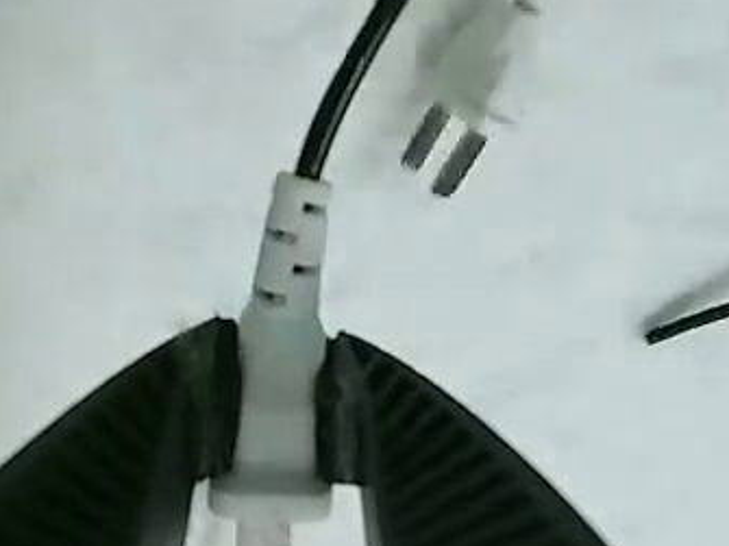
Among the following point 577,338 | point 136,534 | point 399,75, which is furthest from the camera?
point 577,338

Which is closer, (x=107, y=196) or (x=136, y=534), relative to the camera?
(x=136, y=534)

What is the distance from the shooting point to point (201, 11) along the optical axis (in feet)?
0.66

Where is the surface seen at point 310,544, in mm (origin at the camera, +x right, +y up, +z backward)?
(-15, -72, -266)

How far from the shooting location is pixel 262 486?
0.408 feet

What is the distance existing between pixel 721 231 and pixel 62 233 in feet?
0.50

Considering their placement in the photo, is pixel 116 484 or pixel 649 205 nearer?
pixel 116 484

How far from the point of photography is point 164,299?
0.23m

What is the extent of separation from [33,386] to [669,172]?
0.515 feet

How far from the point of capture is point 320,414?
0.13 metres

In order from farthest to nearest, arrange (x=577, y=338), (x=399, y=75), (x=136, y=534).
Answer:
(x=577, y=338), (x=399, y=75), (x=136, y=534)

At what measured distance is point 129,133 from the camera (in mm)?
211

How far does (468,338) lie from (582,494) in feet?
0.19

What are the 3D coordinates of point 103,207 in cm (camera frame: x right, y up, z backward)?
(-5.9, 1.5, -21.8)

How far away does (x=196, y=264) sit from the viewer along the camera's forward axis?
0.23 meters

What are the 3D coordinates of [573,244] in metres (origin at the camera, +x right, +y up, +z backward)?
(0.048, 0.007, -0.233)

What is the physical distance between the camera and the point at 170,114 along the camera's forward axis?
0.21m

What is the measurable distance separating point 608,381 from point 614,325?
1.6 cm

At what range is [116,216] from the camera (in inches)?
8.64

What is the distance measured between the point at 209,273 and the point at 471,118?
69mm

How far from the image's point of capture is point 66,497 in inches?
3.88

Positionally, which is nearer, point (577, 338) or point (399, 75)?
point (399, 75)

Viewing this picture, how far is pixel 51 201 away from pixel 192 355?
0.11 m
